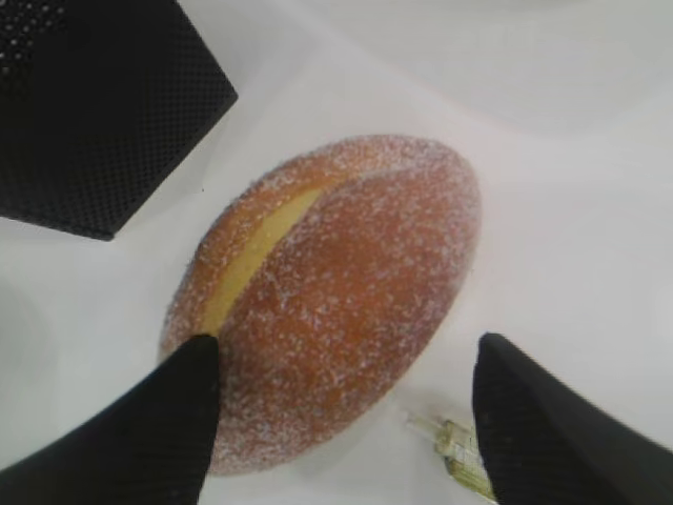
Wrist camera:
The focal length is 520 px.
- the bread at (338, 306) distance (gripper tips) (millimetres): 18
